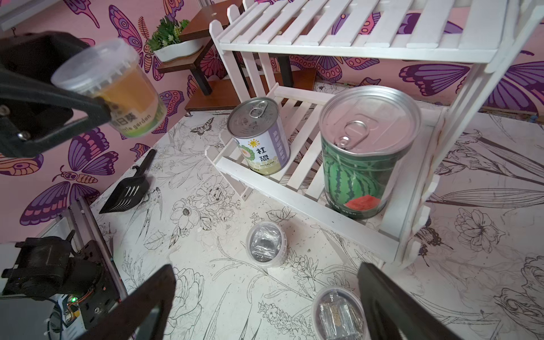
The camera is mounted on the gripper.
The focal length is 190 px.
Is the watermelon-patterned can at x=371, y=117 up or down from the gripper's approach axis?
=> Up.
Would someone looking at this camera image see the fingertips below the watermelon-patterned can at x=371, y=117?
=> Yes.
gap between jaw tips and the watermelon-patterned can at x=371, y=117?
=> 14.0 centimeters.
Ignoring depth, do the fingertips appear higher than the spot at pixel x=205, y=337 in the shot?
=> Yes.
